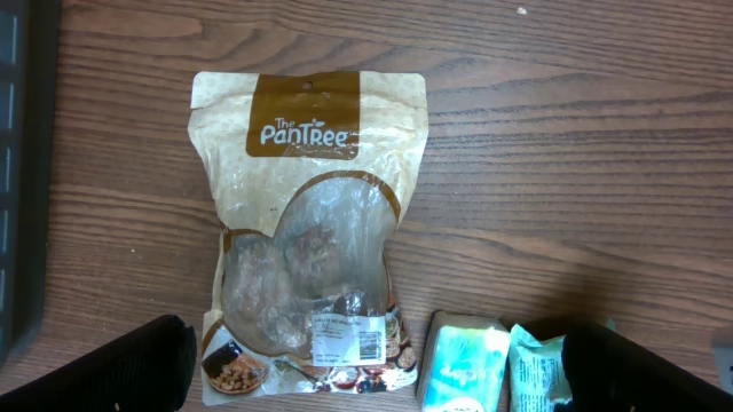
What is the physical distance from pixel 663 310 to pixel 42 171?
1.503 ft

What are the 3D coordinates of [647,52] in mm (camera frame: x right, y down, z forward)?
(194, -108, 255)

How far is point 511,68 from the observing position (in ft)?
0.84

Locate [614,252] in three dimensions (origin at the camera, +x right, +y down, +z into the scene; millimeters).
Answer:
(182, 34, 273)

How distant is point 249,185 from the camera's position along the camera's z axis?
22.7 centimetres

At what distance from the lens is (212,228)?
0.27 m

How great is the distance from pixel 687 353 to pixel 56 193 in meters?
0.48

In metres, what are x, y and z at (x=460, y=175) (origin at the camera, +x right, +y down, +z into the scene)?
(0.066, -0.022, 0.264)

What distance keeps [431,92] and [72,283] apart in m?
0.29

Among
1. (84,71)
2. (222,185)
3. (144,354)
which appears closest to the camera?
(144,354)

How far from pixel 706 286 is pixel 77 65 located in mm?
481

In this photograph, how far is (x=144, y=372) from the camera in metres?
0.08

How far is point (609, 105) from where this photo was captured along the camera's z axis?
0.852 feet

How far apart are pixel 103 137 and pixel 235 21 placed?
0.12 m

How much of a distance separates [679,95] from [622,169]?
64 millimetres

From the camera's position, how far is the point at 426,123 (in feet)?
0.82

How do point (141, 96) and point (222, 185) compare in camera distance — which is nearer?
point (222, 185)

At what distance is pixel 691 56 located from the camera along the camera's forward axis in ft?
0.84

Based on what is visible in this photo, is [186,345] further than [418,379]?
No

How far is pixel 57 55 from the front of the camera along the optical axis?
249mm

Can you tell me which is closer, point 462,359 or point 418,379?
point 462,359

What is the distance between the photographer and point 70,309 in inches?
10.70

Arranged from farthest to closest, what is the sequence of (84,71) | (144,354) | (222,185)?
(84,71) > (222,185) > (144,354)
